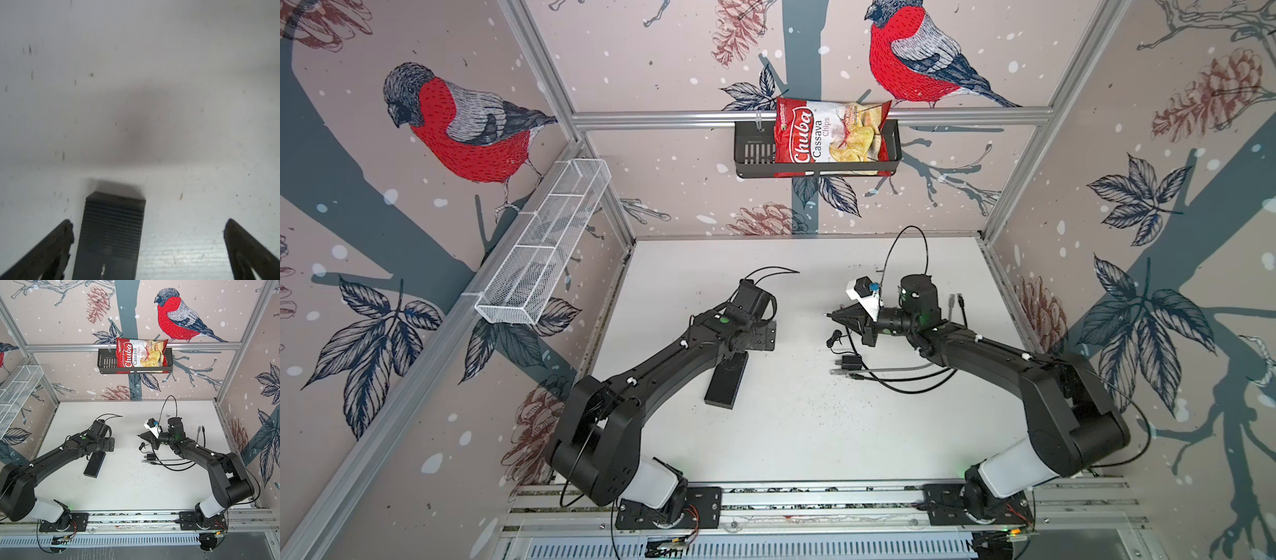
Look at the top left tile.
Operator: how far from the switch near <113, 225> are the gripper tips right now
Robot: It's 8.8 centimetres.
